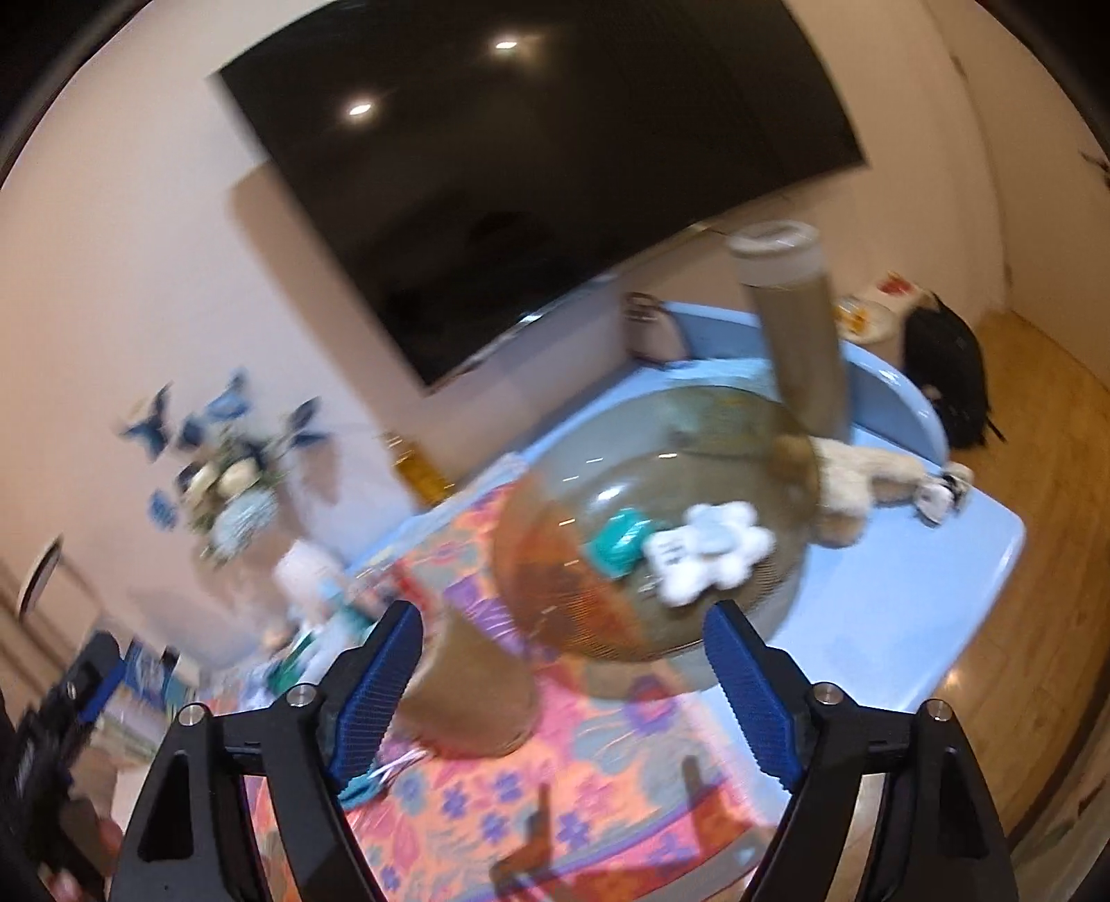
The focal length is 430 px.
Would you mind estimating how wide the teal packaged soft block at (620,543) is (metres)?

~0.04m

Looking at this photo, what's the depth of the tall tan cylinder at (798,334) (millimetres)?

~267mm

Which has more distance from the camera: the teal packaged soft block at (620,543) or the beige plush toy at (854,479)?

The teal packaged soft block

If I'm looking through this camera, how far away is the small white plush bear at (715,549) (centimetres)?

~30cm

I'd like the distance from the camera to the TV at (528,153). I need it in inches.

~15in

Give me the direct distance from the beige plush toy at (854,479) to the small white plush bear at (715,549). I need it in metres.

~0.12m

